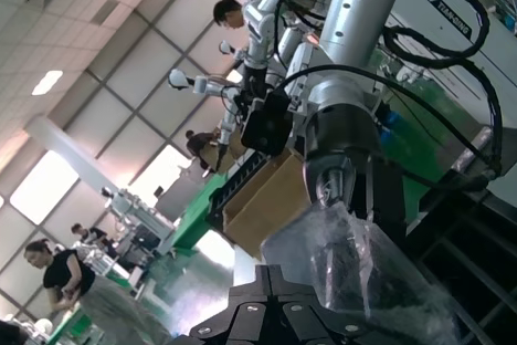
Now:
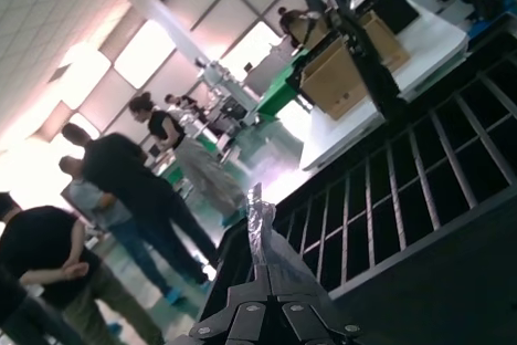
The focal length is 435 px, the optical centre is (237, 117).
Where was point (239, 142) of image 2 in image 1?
[153, 274]
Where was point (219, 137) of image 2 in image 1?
[131, 272]
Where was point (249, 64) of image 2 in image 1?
[159, 188]
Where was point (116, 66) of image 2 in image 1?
[12, 201]
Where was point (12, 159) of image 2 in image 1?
out of view
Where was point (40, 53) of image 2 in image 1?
out of view
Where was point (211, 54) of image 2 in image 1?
[119, 182]
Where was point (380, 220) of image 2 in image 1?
out of view
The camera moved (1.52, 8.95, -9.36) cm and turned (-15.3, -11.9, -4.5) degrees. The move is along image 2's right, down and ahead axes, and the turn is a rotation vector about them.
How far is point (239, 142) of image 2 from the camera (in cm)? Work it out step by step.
In image 1: (153, 274)
Lens distortion: small
With the camera's turn undone = (153, 274) rotated by (15.3, 11.9, 4.5) degrees = (240, 147)
Shift in y = 147 - 142 = 5 px, too small to triangulate
Estimated depth ≈ 684.4 cm
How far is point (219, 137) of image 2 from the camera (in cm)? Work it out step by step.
In image 1: (131, 272)
Lens distortion: small
With the camera's turn undone = (131, 272) rotated by (15.3, 11.9, 4.5) degrees = (220, 142)
Shift in y = 142 - 137 = 5 px, too small to triangulate
Estimated depth ≈ 693.7 cm
